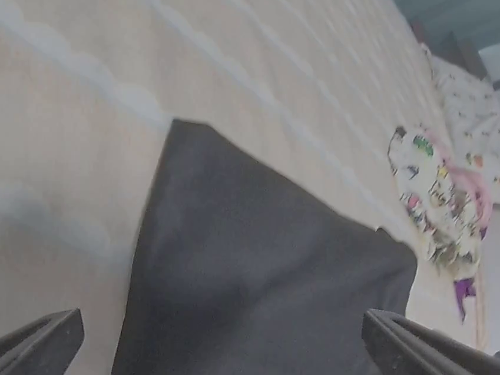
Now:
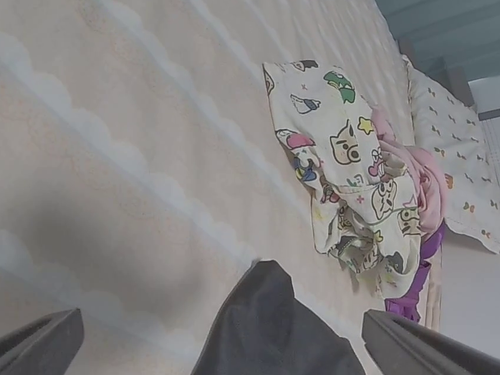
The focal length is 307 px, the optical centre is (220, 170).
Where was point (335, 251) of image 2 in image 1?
[433, 258]
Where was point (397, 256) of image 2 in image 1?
[469, 254]
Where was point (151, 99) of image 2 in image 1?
[369, 221]
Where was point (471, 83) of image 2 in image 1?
[481, 52]
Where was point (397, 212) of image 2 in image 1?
[467, 226]
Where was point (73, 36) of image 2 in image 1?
[344, 207]
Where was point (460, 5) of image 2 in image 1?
out of view
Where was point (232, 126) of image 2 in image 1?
[390, 211]
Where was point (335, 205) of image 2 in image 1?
[432, 231]
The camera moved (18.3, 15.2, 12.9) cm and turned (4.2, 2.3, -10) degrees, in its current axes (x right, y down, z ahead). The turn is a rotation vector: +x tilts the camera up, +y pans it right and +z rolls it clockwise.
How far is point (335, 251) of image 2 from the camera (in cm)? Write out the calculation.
Match in image 1: (433, 258)
Lens distortion: too large to triangulate
Estimated depth ≈ 32.1 cm
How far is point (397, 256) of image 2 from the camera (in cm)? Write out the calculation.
Match in image 1: (469, 254)
Lens distortion: too large to triangulate
Estimated depth ≈ 30.3 cm
